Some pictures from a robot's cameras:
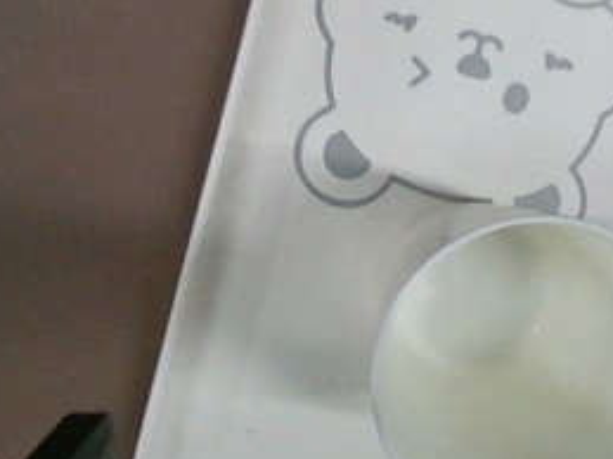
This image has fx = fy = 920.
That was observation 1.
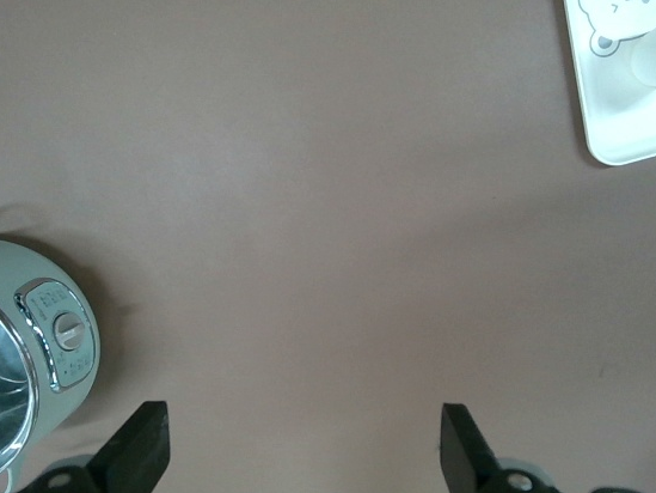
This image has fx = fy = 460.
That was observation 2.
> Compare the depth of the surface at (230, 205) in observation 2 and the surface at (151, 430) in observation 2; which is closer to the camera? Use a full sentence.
Between the surface at (230, 205) in observation 2 and the surface at (151, 430) in observation 2, the lens is nearest to the surface at (151, 430) in observation 2.
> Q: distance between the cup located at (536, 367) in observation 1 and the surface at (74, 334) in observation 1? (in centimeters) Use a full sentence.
The cup located at (536, 367) in observation 1 and the surface at (74, 334) in observation 1 are 14.1 centimetres apart.
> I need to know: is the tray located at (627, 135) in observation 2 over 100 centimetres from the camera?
Nope
